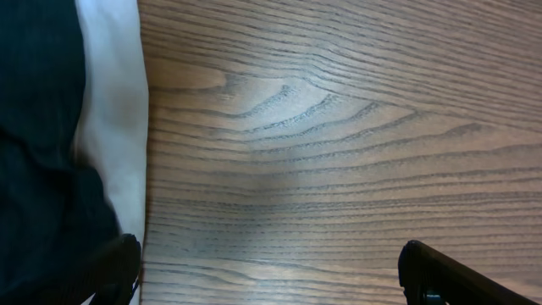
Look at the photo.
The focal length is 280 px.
the black garment at (x=57, y=216) left-right relation to gripper ... left
fingertip move to the whitish garment at (x=110, y=141) ... left by 0.083 m, then up by 0.016 m, then forward by 0.059 m
forward reach from the fingertips to the black garment at (x=57, y=216) ... 0.034 m
